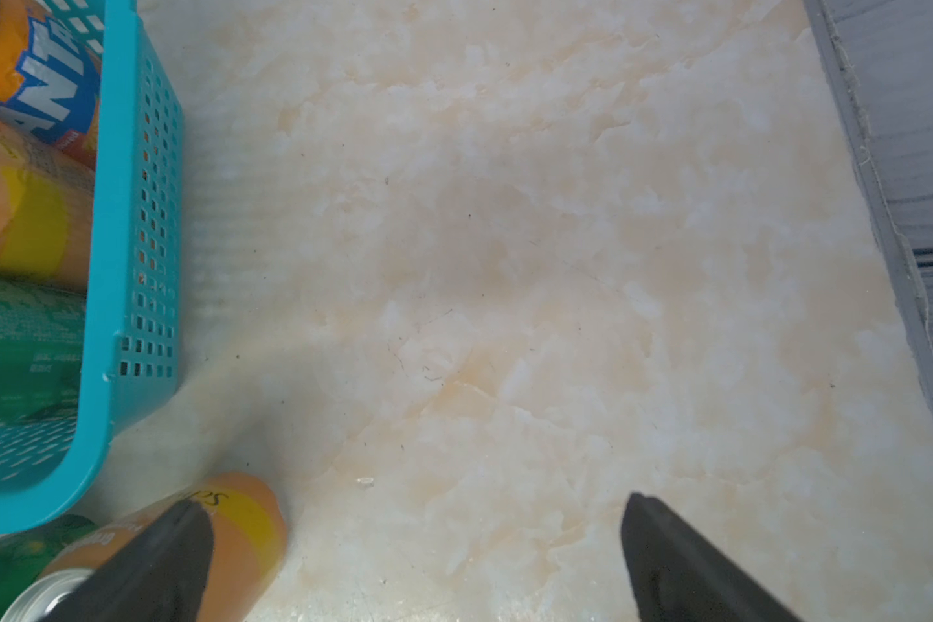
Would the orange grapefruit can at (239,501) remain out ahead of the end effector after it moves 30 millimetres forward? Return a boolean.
true

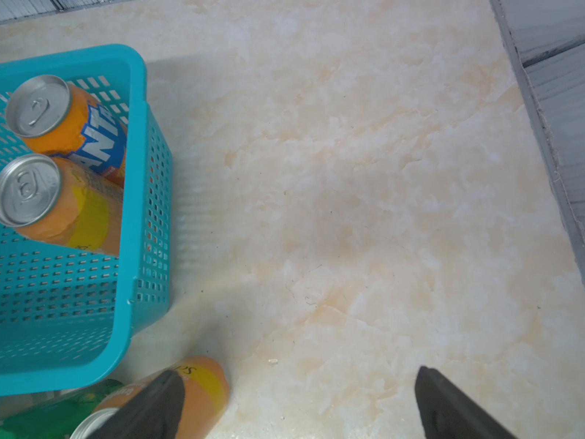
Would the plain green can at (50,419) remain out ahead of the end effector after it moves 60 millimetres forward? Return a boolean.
false

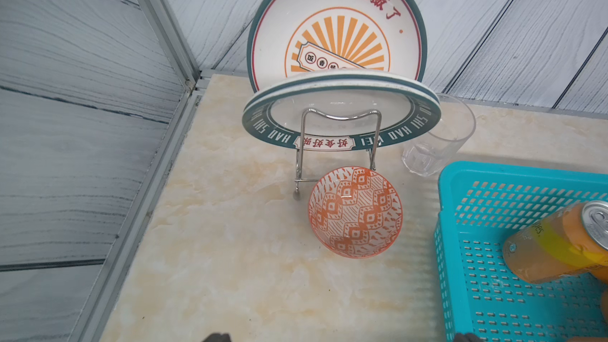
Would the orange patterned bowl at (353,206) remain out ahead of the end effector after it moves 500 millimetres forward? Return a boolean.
false

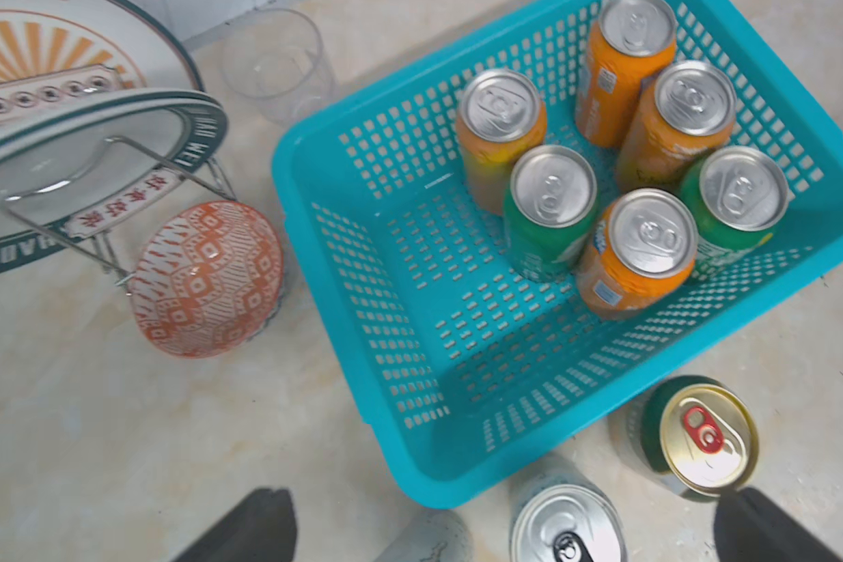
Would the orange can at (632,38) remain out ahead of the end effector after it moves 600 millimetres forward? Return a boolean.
false

